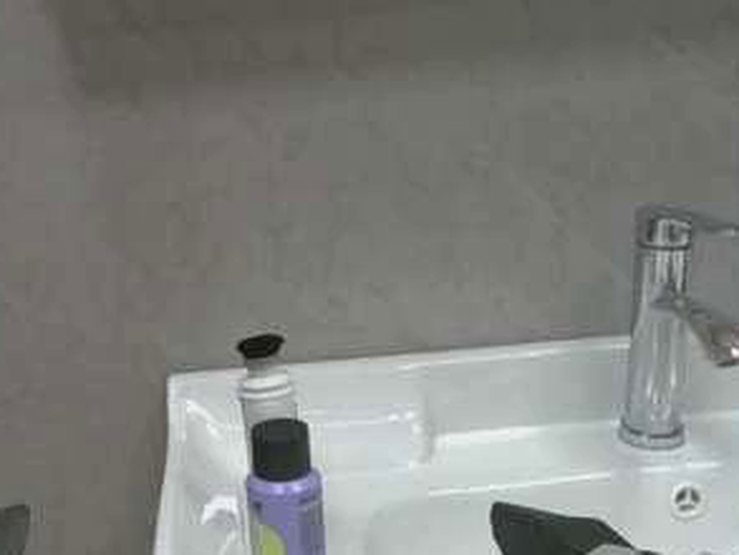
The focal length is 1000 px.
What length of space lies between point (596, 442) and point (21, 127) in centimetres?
54.0

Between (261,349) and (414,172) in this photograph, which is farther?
(414,172)

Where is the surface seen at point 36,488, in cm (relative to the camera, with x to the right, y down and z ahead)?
(-29.7, 18.9, 85.0)

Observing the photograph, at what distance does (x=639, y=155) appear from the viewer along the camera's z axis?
0.873 metres

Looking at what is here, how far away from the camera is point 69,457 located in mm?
852

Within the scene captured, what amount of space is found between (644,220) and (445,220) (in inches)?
6.17

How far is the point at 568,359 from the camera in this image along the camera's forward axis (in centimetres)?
87.8

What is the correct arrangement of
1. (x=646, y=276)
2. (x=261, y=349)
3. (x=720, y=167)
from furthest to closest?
1. (x=720, y=167)
2. (x=646, y=276)
3. (x=261, y=349)

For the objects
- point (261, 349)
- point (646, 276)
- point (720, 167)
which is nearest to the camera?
point (261, 349)

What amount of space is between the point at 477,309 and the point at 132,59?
14.21 inches

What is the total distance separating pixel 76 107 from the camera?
78.8 cm

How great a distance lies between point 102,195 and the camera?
31.76 inches

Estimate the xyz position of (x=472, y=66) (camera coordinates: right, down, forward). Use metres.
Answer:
(0.081, -0.172, 0.834)

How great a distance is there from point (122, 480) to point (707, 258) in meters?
0.544

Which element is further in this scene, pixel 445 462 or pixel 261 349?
pixel 445 462

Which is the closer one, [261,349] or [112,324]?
[261,349]

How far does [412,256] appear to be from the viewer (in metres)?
0.860

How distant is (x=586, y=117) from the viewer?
2.816 feet

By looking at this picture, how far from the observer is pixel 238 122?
81.2 centimetres

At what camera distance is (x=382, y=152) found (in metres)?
0.837

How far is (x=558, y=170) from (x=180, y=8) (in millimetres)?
341

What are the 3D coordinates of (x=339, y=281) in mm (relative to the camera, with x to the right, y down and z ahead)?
(-28, 3, 855)

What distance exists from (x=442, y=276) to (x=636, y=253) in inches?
6.14
